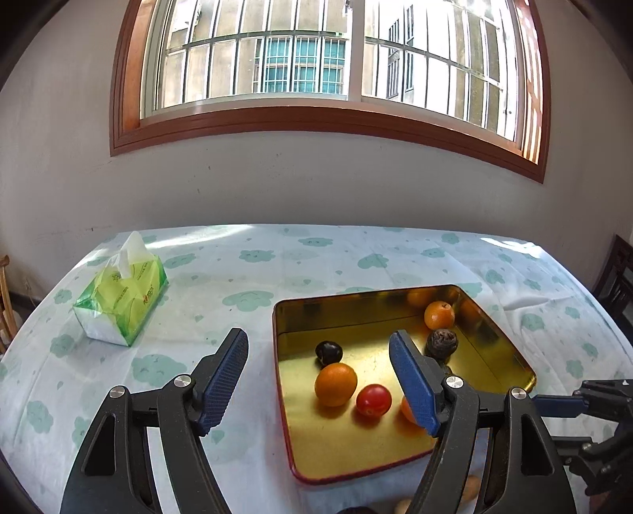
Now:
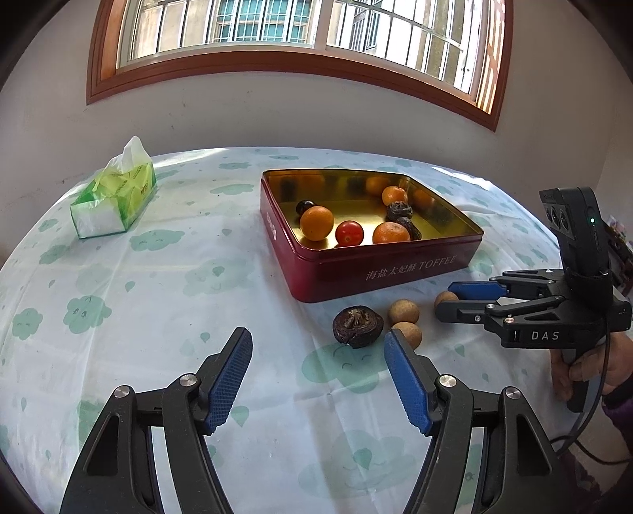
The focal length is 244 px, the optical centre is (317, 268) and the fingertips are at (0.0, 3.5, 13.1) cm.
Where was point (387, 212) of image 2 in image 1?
[428, 342]
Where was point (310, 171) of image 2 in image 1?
[336, 297]
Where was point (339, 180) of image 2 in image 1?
[376, 296]
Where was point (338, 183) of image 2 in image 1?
[375, 298]
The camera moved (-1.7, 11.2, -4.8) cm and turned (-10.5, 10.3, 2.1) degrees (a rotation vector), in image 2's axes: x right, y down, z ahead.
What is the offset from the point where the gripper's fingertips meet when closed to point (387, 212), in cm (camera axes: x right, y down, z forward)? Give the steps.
Match in image 1: (428, 342)
Lens distortion: too large to triangulate
Depth by eye ≈ 32.2 cm
Right of the camera ≈ 9.7 cm
Down from the camera ≈ -7.8 cm
From the fingertips = (right, down, depth) − fingertips = (9.7, -7.8, 32.2) − (0.0, 3.5, 13.1) = (9.7, -11.3, 19.1) cm
If I closed now, would that point be between the fingertips? no
